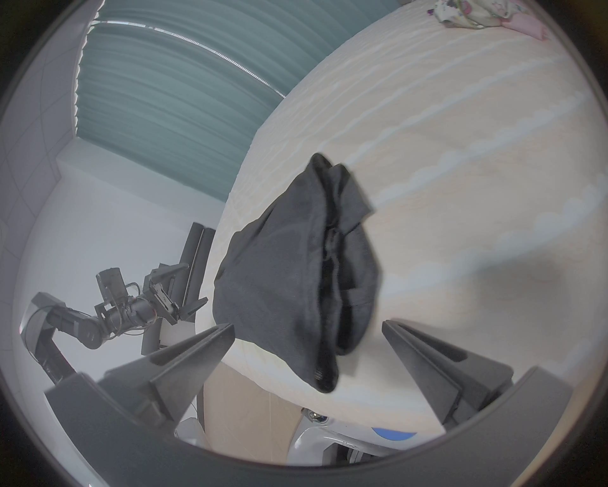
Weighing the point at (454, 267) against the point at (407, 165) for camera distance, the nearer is the point at (454, 267).
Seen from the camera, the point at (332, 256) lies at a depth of 12.8 cm.
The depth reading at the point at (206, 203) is 203.5 cm.
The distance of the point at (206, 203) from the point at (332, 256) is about 241.2 cm.
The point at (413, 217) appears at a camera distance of 10.7 cm.
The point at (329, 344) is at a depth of 10.6 cm.
